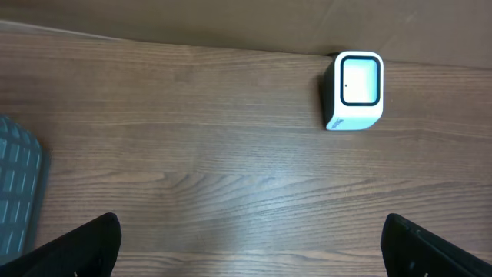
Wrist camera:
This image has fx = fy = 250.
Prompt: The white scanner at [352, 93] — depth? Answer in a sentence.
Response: The estimated depth of the white scanner at [352, 93] from the camera is 41.9 cm.

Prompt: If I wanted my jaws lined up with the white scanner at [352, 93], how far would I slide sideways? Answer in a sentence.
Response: Relative to the jaws, the side-to-side position of the white scanner at [352, 93] is 17.6 cm right.

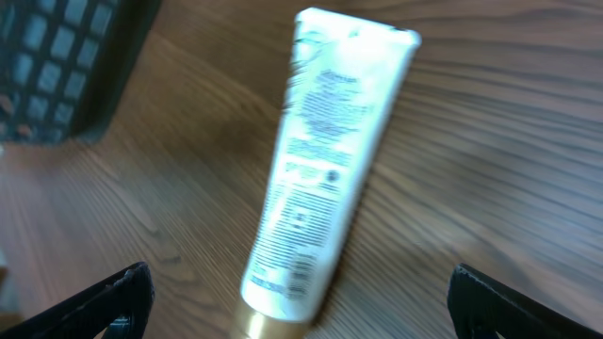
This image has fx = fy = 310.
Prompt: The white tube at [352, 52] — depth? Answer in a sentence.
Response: The estimated depth of the white tube at [352, 52] from the camera is 18.9 cm.

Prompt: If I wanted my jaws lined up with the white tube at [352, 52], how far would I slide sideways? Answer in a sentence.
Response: Relative to the jaws, the side-to-side position of the white tube at [352, 52] is 3.3 cm right.

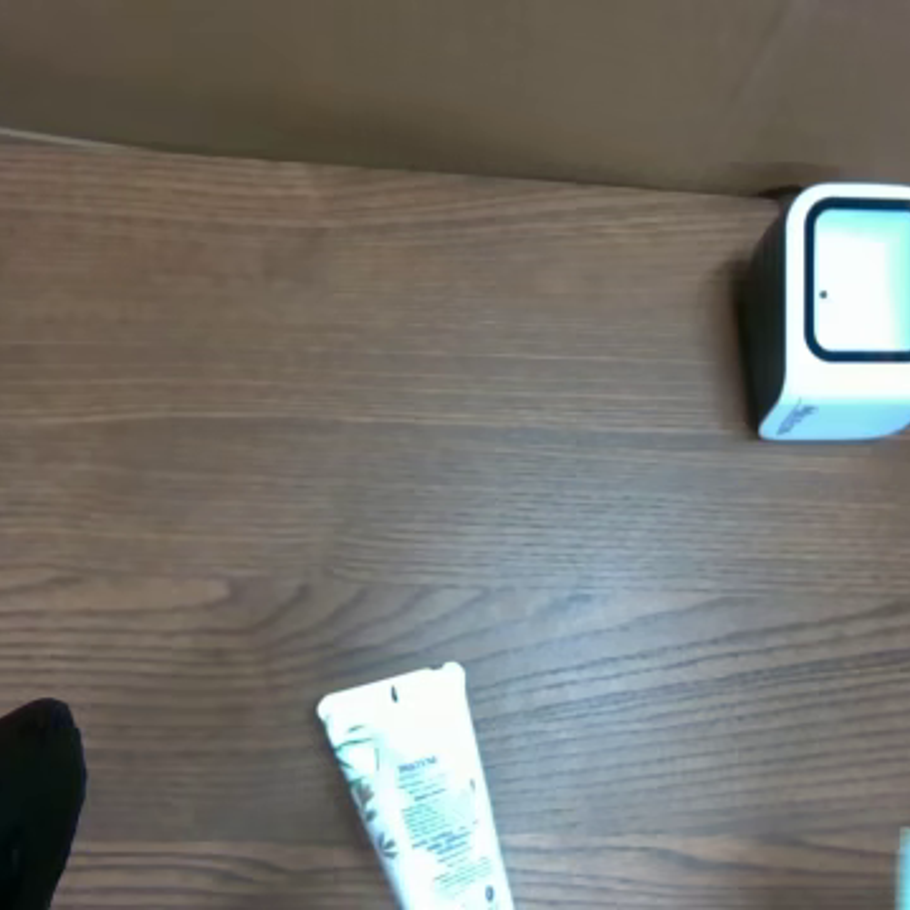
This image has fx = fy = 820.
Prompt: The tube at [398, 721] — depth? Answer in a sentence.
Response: The estimated depth of the tube at [398, 721] from the camera is 38.2 cm.

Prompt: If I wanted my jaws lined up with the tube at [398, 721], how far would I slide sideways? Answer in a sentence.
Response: Relative to the jaws, the side-to-side position of the tube at [398, 721] is 4.8 cm left.

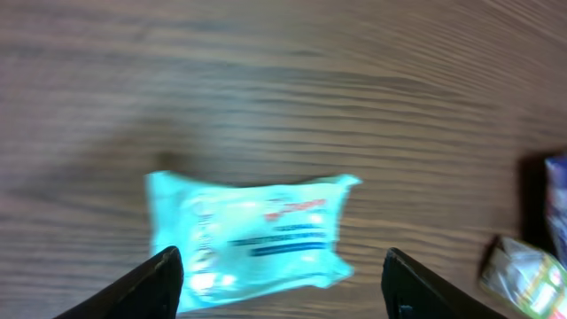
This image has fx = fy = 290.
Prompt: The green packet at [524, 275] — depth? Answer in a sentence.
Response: The estimated depth of the green packet at [524, 275] from the camera is 25.8 cm.

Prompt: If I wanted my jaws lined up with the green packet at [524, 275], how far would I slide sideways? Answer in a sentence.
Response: Relative to the jaws, the side-to-side position of the green packet at [524, 275] is 22.0 cm right.

